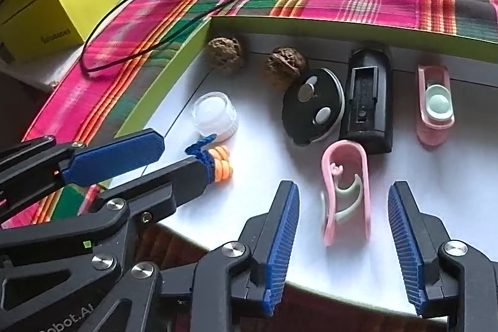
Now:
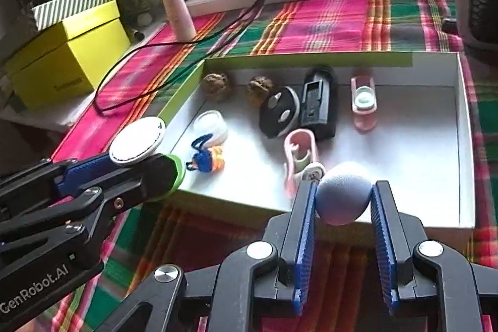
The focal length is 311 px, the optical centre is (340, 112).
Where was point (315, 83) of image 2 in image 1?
[367, 70]
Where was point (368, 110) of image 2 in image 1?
[444, 124]
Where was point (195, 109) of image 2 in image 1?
[196, 82]
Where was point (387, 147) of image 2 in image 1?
[460, 172]
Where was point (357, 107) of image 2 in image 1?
[428, 117]
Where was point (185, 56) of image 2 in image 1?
[190, 6]
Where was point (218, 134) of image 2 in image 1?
[224, 129]
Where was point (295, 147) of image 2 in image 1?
[338, 170]
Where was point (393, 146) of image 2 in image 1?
[467, 171]
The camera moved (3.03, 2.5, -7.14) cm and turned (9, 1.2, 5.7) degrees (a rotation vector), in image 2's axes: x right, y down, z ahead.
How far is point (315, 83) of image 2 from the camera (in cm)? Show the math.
In image 1: (367, 70)
Lens distortion: small
Corrected for the turn = (367, 70) rotated by (-9, -1.2, -5.7) degrees = (358, 117)
Parallax in x = 358 − 315 = 43 px
Pixels from centre = 358 − 340 = 18 px
Depth = (focal length × move right − pixels from centre × move ahead) ÷ parallax = (311 × 3.03 − 18 × (-7.14)) ÷ 43 = (942.33 − (-128.52)) ÷ 43 = 1070.85 ÷ 43 = 24.9 cm
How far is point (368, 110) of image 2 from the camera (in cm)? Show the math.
In image 1: (444, 124)
Lens distortion: small
Corrected for the turn = (444, 124) rotated by (-9, -1.2, -5.7) degrees = (442, 163)
Parallax in x = 442 − 368 = 74 px
Pixels from centre = 442 − 340 = 102 px
Depth = (focal length × move right − pixels from centre × move ahead) ÷ parallax = (311 × 3.03 − 102 × (-7.14)) ÷ 74 = (942.33 − (-728.28)) ÷ 74 = 1670.61 ÷ 74 = 22.6 cm
